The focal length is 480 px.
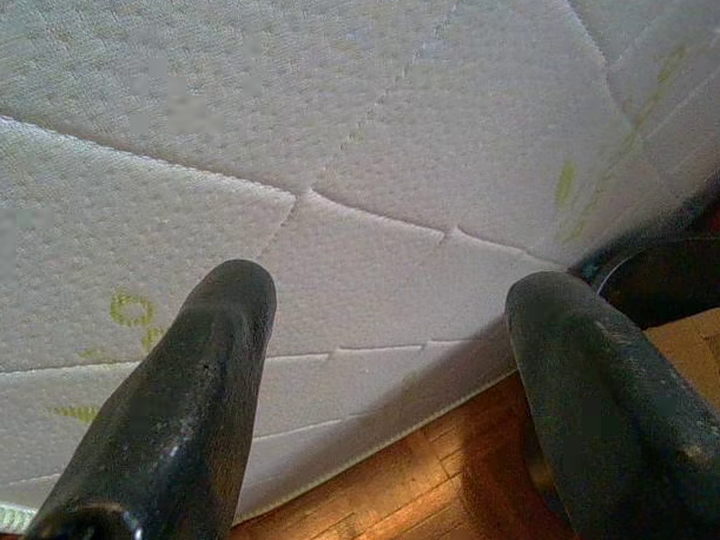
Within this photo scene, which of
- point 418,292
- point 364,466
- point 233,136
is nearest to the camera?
point 233,136

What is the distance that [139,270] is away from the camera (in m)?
0.170

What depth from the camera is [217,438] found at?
6.3cm

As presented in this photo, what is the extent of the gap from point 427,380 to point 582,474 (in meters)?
0.416

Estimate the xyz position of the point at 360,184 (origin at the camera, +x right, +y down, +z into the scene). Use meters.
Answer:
(0.000, -0.034, 0.191)

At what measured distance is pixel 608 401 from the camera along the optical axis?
0.064 m

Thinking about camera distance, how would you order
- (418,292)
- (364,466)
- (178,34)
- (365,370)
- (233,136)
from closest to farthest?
(178,34), (233,136), (418,292), (365,370), (364,466)

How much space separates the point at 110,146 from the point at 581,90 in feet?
0.653

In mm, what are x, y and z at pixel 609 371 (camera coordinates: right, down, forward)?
(34, 14, 65)

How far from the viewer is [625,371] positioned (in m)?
0.064

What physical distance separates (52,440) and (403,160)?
0.214 m

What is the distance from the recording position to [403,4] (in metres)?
0.140

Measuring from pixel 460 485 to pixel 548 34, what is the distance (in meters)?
0.541

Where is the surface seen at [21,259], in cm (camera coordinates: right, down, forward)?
(-10.3, -0.3, 14.4)

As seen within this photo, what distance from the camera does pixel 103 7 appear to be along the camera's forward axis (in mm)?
104

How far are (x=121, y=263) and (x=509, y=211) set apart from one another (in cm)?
20.5

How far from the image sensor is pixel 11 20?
98 mm

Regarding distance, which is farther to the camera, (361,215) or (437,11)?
(361,215)

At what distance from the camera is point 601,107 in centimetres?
24.1

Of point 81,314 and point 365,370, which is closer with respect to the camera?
point 81,314

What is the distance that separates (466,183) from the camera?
0.229 m

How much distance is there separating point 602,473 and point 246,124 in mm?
126

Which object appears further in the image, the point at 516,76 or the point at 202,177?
the point at 516,76
